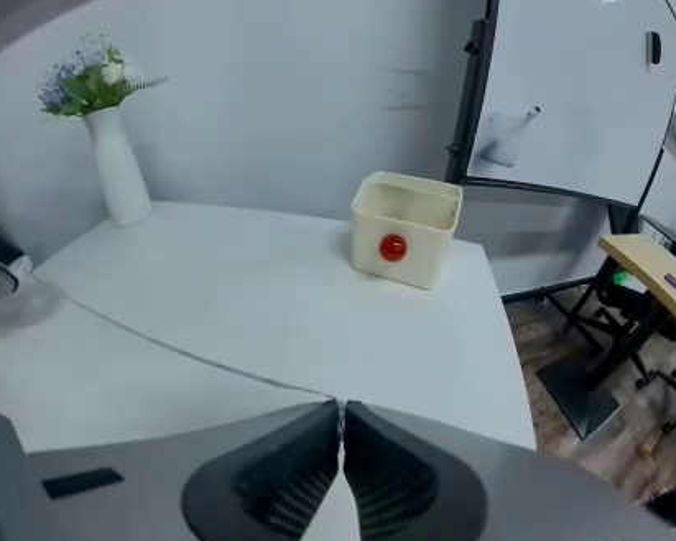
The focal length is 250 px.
distance from the point at x=505, y=247 to the counter located at x=232, y=268 is roughly 121.7 centimeters
Relative to the camera, the counter located at x=232, y=268 sits at a depth of 32.4 centimeters.
Measured from the camera, the point at x=361, y=255 is 30.6 centimeters away.
The z-distance from the camera to the point at x=505, y=247 is 106.3 centimeters.
The distance of the point at x=540, y=209 from the point at x=288, y=324 is about 128.8 centimeters.
The difference in camera distance, the point at x=563, y=328 minus the point at x=288, y=324, is 102.9 centimeters.
The depth gap between the point at x=410, y=296 and the farther point at x=217, y=173 is 38.4 centimeters.
Measured from the camera, the point at x=540, y=209 is 96.2 centimeters away.
